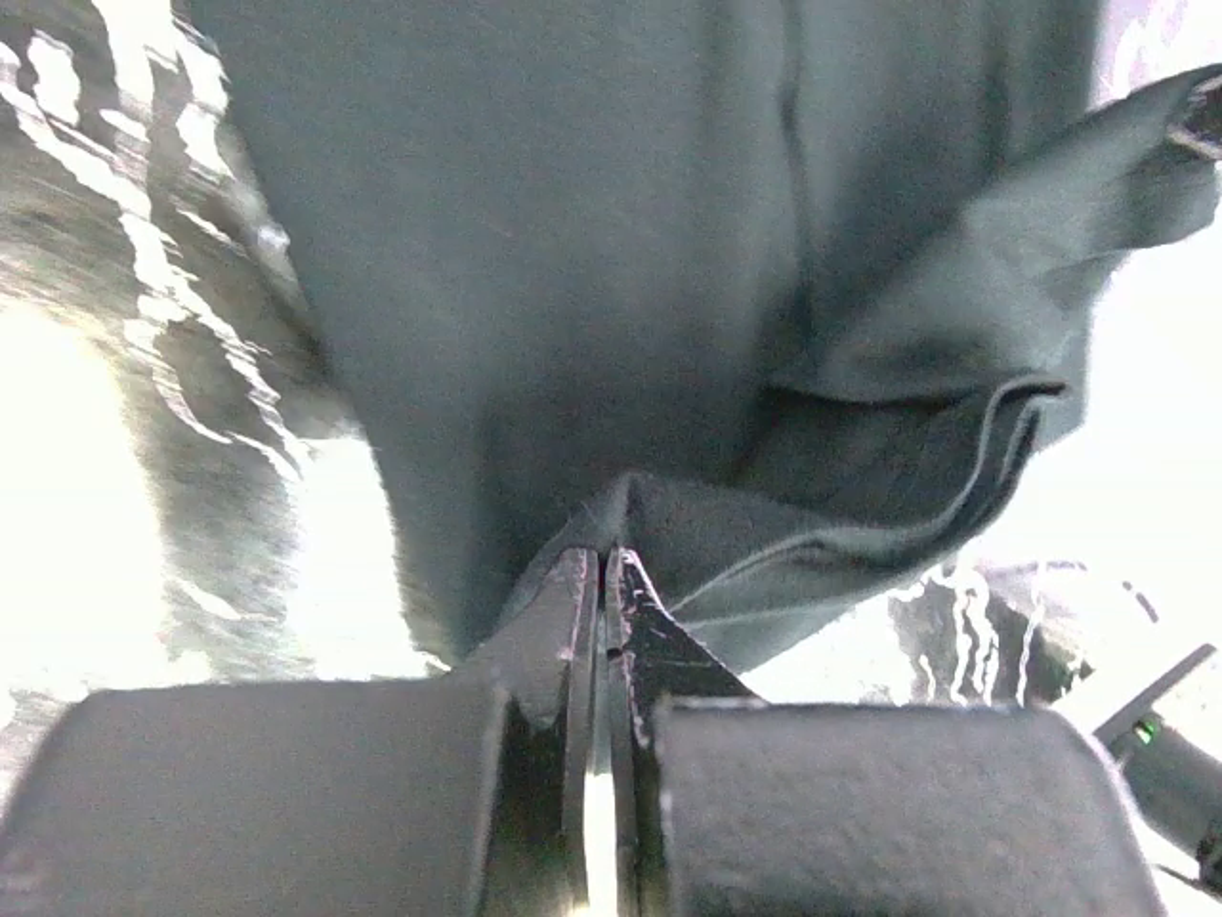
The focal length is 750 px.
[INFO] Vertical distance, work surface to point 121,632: 0.0 cm
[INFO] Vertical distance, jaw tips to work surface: 6.1 cm
